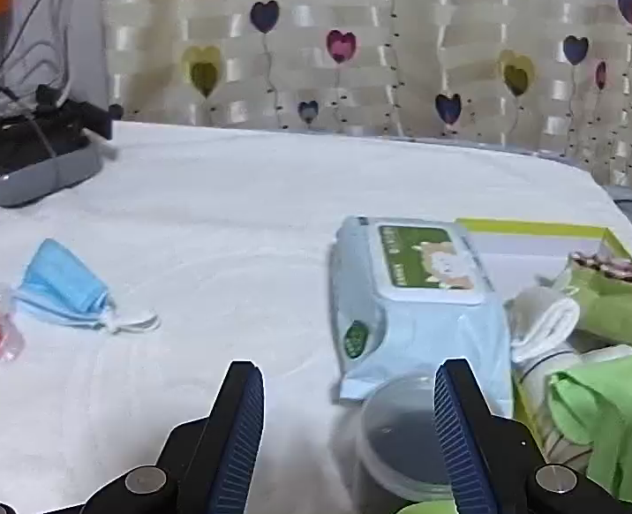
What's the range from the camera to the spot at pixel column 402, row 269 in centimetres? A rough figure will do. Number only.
31
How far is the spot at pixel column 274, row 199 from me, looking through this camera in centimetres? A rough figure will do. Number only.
51
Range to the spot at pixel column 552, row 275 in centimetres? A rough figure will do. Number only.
43
